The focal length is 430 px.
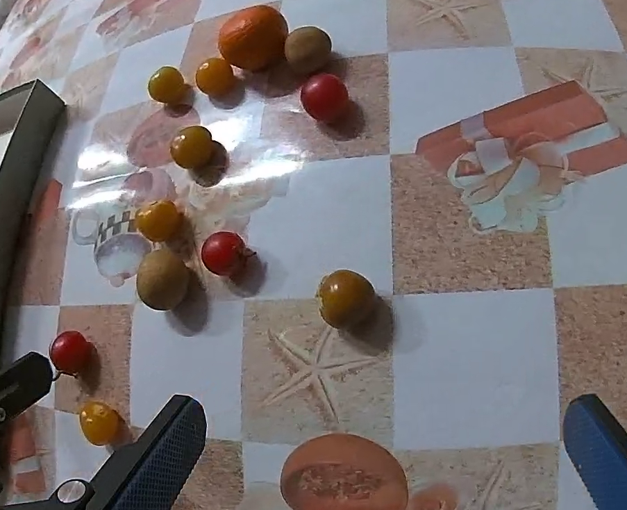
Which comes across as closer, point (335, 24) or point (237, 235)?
point (237, 235)

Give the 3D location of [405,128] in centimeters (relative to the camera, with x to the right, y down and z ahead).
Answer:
(4.1, -5.9, 18.8)

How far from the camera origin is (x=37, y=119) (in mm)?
259

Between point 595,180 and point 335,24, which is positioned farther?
point 335,24

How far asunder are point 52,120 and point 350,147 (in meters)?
0.241

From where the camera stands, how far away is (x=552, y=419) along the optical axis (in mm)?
136

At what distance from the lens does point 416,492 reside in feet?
0.473

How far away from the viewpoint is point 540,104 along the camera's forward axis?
0.172 metres

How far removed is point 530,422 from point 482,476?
0.028 m

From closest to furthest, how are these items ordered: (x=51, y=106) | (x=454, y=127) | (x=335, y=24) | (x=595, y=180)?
1. (x=595, y=180)
2. (x=454, y=127)
3. (x=335, y=24)
4. (x=51, y=106)

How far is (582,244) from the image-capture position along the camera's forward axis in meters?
0.151

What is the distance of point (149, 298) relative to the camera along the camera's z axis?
18.1 centimetres

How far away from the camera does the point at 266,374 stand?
17.6 cm

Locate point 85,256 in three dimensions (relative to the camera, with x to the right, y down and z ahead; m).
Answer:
(-0.137, -0.001, 0.229)

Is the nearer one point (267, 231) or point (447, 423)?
point (447, 423)

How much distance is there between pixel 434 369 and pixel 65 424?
0.677 feet

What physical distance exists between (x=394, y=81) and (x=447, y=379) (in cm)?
14.2

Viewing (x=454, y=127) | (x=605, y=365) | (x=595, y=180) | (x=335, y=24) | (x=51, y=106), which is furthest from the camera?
(x=51, y=106)

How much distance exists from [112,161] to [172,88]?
0.059 metres

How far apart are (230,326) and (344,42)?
15.9cm

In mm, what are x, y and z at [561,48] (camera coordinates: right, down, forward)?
(124, -111, 177)

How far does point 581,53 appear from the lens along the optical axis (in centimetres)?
17.2

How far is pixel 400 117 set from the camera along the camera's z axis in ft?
0.624
